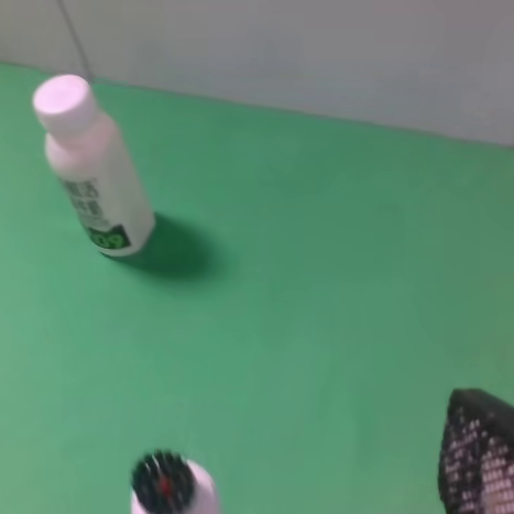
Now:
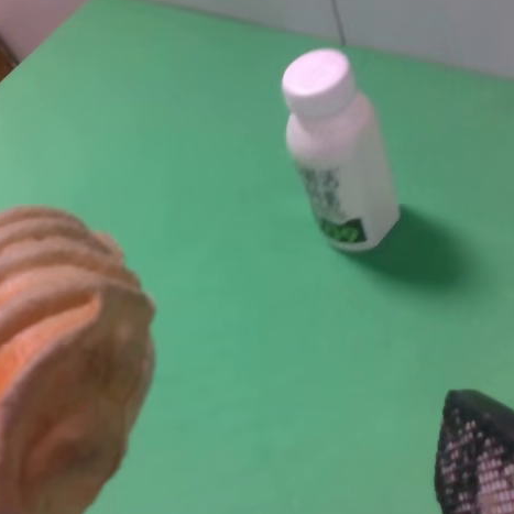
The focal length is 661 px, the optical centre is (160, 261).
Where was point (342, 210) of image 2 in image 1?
[106, 218]
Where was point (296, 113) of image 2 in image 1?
[50, 132]
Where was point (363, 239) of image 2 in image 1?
[128, 244]
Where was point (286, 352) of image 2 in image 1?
[73, 355]
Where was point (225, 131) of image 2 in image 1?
out of view
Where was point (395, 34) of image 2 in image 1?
[133, 68]
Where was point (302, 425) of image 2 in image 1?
[93, 417]
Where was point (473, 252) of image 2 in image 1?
[217, 244]
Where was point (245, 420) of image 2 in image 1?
[41, 425]
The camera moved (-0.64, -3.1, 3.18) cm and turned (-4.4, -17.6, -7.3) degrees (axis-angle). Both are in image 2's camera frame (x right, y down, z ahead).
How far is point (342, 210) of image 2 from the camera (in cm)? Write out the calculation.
In image 1: (106, 218)
Lens distortion: small
With the camera's turn undone = (106, 218) rotated by (4.4, 17.6, 7.3) degrees = (321, 171)
Disparity in y = 171 - 210 = -39 px
Pixels from centre = 171 - 261 = -90 px
Depth = (focal length · move down - pixels from centre · move ahead) / disparity = (661 · (-3.1) - (-90) · 3.18) / (-39) = (-2049.1 - (-286.2)) / (-39) = -1762.9 / (-39) = 45.2 cm
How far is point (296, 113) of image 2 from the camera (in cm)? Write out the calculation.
In image 1: (50, 132)
Lens distortion: small
With the camera's turn undone = (50, 132) rotated by (4.4, 17.6, 7.3) degrees = (275, 78)
Disparity in y = 78 - 113 = -35 px
Pixels from centre = 78 - 261 = -183 px
Depth = (focal length · move down - pixels from centre · move ahead) / disparity = (661 · (-3.1) - (-183) · 3.18) / (-35) = (-2049.1 - (-581.94)) / (-35) = -1467.16 / (-35) = 41.9 cm
